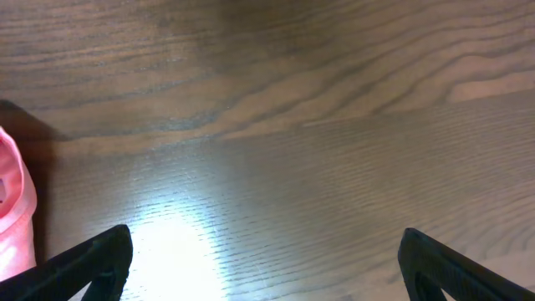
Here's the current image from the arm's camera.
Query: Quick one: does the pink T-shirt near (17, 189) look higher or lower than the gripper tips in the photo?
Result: Higher.
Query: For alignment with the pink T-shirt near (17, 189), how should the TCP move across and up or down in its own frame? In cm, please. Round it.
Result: Left 19 cm, then down 4 cm.
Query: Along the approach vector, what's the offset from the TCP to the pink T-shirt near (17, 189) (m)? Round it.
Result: ~0.10 m.
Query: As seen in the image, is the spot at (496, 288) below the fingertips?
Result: Yes.
